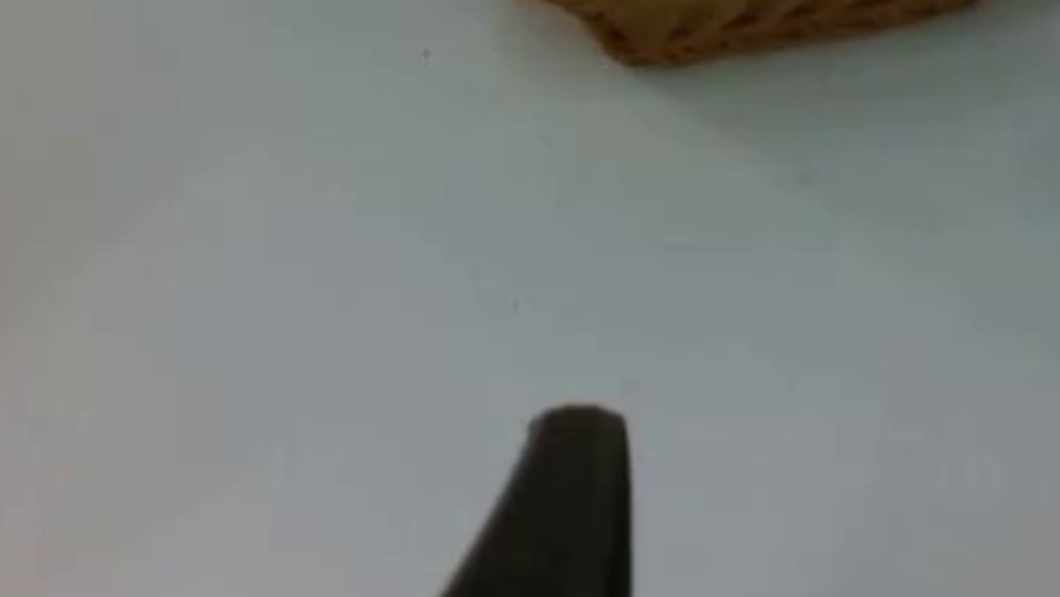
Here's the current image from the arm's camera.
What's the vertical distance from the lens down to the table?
approx. 0.397 m
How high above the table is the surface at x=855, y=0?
approx. 0.027 m
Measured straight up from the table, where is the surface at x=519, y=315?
approx. 0.000 m
